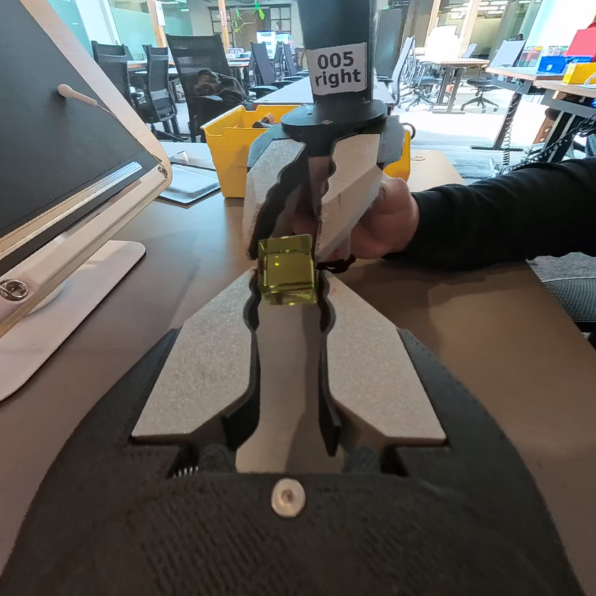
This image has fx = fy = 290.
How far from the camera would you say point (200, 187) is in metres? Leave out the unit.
0.49
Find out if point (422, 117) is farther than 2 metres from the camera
Yes.
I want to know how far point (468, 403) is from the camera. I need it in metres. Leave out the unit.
0.07
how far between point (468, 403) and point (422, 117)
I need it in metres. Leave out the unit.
5.84
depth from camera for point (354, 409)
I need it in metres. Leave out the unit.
0.07
